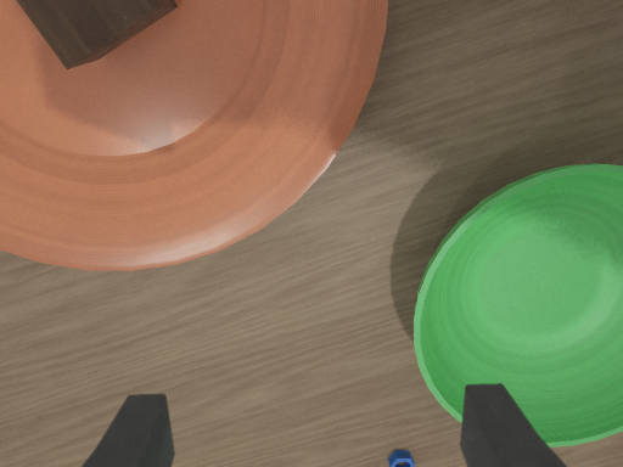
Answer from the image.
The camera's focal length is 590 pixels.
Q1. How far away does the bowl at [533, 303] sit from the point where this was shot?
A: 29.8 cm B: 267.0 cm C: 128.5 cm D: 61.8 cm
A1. A: 29.8 cm

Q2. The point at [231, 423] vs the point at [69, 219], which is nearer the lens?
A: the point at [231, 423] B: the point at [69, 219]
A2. B: the point at [69, 219]

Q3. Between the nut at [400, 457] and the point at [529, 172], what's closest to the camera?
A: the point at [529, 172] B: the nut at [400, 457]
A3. A: the point at [529, 172]

